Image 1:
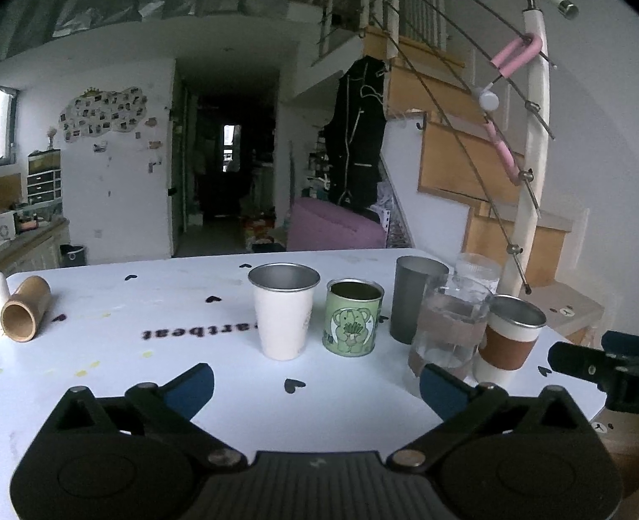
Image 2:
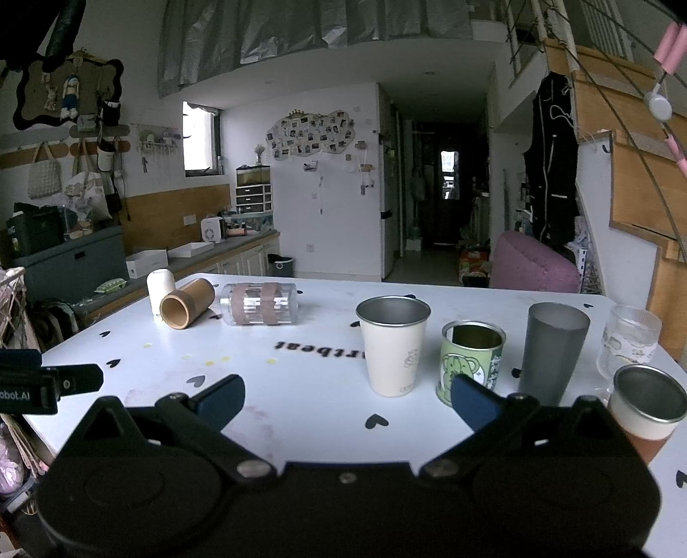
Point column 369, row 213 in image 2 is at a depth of 112.1 inches.
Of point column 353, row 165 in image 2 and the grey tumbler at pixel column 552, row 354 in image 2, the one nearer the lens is the grey tumbler at pixel column 552, row 354 in image 2.
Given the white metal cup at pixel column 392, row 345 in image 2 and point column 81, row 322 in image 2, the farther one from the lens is point column 81, row 322 in image 2.
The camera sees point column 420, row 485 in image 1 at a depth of 1.8 inches.
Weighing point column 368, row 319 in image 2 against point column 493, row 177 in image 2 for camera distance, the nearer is point column 368, row 319 in image 2.
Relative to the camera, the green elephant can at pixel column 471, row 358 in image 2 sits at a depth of 12.0 inches.
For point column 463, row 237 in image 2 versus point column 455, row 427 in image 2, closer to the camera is point column 455, row 427 in image 2.
